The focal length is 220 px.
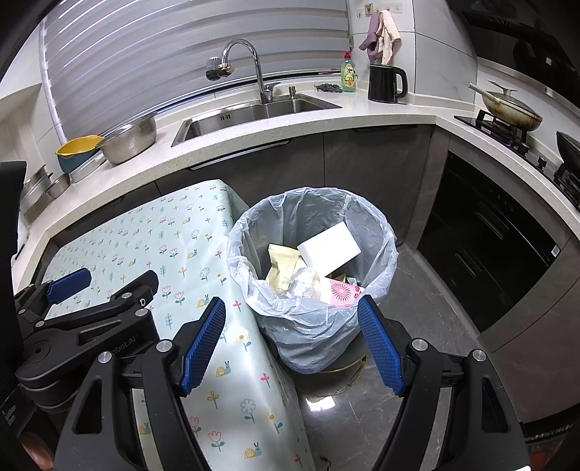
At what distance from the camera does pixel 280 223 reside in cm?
41.6

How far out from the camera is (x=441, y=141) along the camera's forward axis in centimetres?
68.2

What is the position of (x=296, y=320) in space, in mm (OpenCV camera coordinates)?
(6, 85, 240)

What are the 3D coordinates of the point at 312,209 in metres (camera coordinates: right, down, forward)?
(0.041, -0.065, 0.425)

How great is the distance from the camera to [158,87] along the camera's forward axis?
0.74 m

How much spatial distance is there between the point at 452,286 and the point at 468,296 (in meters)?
0.12

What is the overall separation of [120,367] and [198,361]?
35 millimetres

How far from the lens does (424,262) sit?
1060 mm

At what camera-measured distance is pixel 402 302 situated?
98.3 cm

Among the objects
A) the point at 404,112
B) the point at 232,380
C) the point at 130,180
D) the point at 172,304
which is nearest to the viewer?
the point at 232,380

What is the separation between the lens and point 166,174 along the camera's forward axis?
515mm

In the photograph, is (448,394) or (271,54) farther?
(271,54)

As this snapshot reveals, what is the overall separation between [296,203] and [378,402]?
2.768ft

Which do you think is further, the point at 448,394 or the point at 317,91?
the point at 317,91

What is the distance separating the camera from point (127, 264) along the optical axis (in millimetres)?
338

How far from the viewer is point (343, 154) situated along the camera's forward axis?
67.4 cm

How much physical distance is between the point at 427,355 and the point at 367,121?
70.5cm
